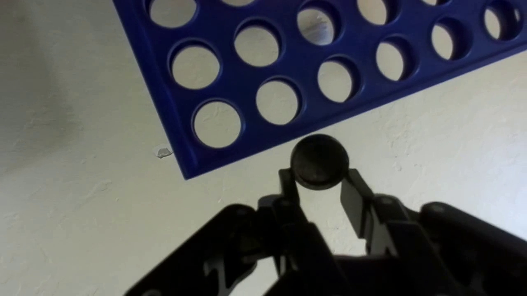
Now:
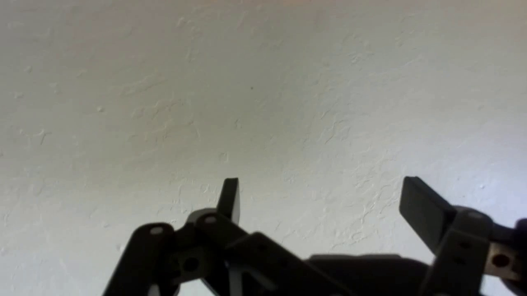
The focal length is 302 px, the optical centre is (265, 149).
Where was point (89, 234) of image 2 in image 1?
out of view
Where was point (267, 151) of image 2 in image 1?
out of view
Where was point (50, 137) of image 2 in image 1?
out of view
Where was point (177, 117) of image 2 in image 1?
out of view
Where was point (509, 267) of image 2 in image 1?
on the gripper
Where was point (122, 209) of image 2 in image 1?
out of view
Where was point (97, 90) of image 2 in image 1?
out of view
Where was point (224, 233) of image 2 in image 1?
on the gripper
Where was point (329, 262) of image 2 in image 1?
on the gripper
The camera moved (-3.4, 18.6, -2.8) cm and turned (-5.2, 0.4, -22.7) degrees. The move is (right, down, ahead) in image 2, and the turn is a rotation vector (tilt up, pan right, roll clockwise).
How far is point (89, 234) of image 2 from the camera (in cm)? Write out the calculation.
In image 1: out of view, so can't triangulate
Estimated depth ~ 34.8 cm
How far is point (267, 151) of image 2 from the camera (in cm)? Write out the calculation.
In image 1: out of view, so can't triangulate
Estimated depth ~ 37.7 cm
